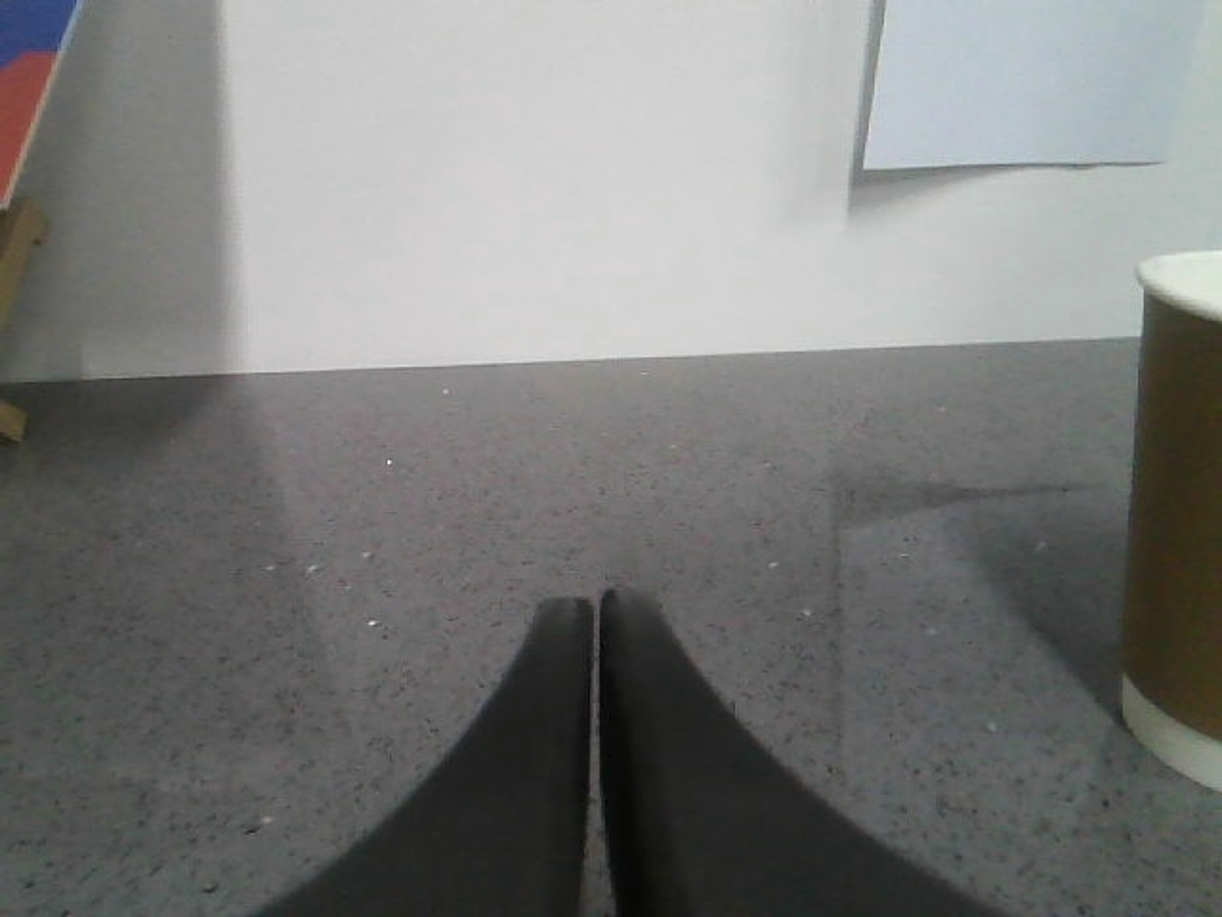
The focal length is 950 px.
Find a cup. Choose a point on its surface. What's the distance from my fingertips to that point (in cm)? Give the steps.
Where the fingertips would meet: at (590, 654), depth ~ 12.0 cm
Cup: at (1175, 505), depth ~ 25.1 cm
Forward = object depth - fingertip depth = 25.1 - 12.0 = 13.1 cm
Right of the fingertips ~ 15.4 cm
Down from the fingertips ~ -0.7 cm
Straight-line distance = sqrt(forward**2 + right**2 + down**2) = sqrt(13.1**2 + 15.4**2 + (-0.7)**2) = 20.2 cm
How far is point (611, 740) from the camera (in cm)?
9.8
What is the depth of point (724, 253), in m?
0.610
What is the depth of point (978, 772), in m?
0.265
